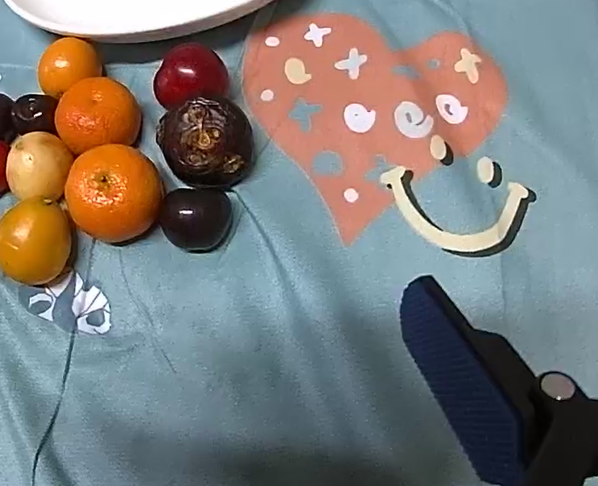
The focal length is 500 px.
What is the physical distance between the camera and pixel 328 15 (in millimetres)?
278

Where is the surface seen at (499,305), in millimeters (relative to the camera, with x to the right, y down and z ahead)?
(92, 31, 213)

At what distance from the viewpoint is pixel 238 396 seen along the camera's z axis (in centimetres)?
20.3

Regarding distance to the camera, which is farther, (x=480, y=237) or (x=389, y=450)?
(x=480, y=237)

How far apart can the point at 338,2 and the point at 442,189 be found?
138 mm

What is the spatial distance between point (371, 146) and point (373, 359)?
0.343 ft

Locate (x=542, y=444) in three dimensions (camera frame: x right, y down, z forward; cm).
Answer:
(3.9, 3.3, 6.7)

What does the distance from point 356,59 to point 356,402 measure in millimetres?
179

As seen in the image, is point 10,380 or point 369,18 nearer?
point 10,380

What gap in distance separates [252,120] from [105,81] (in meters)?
0.080

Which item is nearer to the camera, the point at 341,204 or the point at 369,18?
the point at 341,204

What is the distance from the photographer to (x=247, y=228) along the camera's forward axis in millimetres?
231

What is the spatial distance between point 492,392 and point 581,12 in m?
0.299

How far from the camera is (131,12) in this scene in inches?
11.00

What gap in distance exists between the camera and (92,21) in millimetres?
274

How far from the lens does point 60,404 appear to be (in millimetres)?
198

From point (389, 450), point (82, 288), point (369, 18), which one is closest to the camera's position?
point (389, 450)

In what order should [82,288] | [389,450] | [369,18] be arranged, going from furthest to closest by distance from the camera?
[369,18] → [82,288] → [389,450]

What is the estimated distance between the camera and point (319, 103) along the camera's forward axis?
0.254 m

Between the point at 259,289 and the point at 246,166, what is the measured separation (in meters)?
0.059

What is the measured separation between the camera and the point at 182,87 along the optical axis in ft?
0.759

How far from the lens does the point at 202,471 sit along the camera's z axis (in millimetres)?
190

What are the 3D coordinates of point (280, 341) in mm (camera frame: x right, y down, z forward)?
(-7, 42, 212)
